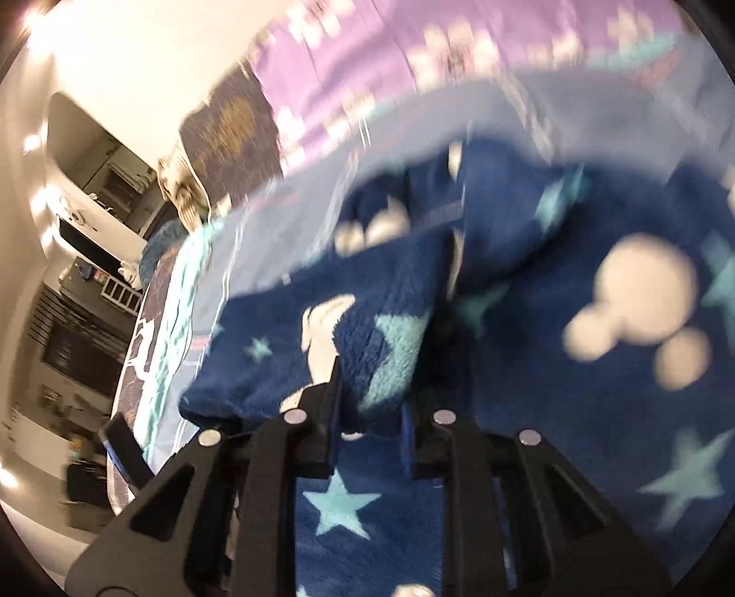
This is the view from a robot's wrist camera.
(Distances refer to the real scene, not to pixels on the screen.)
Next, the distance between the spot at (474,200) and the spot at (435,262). 3.2 inches.
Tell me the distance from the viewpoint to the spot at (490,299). 6.1 inches.
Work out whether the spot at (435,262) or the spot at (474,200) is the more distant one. The spot at (474,200).
